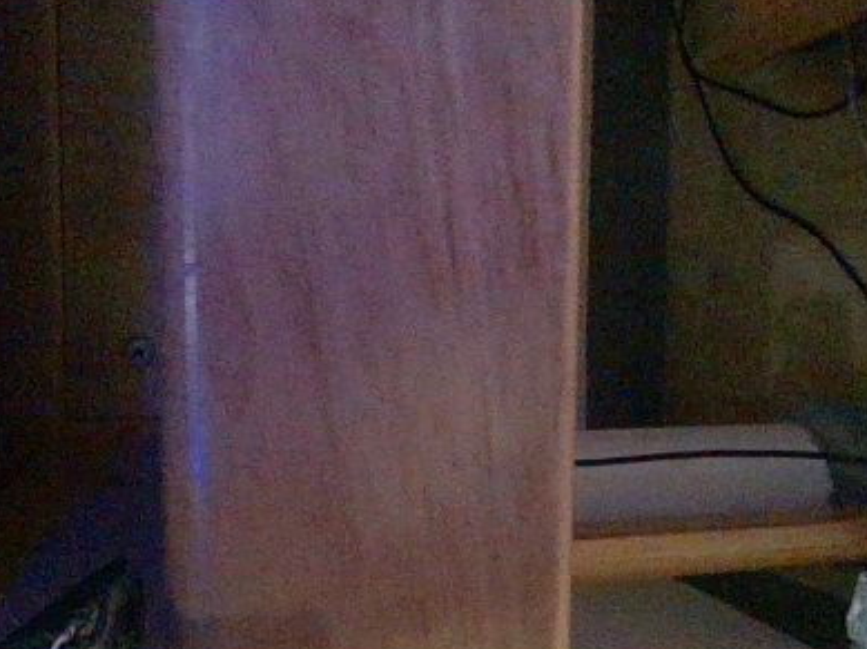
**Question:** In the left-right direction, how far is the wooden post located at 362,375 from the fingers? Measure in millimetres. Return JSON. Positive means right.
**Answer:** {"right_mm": -14}

